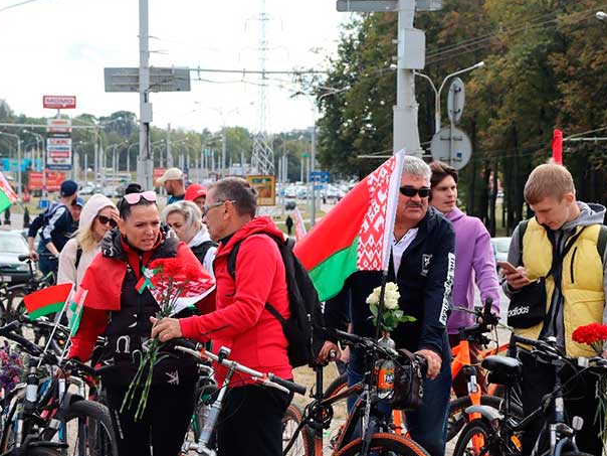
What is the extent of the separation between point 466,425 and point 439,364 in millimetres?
729

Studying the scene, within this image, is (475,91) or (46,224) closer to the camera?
(46,224)

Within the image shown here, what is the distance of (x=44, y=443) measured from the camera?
564 centimetres

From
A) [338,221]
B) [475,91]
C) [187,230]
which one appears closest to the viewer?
[338,221]

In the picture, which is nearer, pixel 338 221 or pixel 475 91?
pixel 338 221

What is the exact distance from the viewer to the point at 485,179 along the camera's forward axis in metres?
66.5

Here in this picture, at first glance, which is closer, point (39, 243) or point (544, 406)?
point (544, 406)

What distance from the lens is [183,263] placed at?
5.49 meters

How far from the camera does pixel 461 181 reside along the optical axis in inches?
2637

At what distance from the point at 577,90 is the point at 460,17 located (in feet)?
48.4

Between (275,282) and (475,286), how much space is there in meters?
3.21

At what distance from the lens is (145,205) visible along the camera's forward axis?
592cm

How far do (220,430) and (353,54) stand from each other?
64561 mm

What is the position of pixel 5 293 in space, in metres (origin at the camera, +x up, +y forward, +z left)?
(-0.86, 17.03, 3.93)

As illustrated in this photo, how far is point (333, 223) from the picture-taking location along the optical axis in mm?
6595

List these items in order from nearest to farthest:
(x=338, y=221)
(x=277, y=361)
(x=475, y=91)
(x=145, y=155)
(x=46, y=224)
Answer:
(x=277, y=361), (x=338, y=221), (x=46, y=224), (x=145, y=155), (x=475, y=91)

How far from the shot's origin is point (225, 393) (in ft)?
17.7

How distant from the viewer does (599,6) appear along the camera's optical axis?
47.5 meters

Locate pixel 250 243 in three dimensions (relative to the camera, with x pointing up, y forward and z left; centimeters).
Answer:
(-6, 532, 22)

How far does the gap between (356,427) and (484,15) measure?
5791 cm

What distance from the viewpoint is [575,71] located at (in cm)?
4867

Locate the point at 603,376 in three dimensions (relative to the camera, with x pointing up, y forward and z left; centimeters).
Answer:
(-66, 579, -132)

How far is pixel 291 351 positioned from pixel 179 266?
60cm
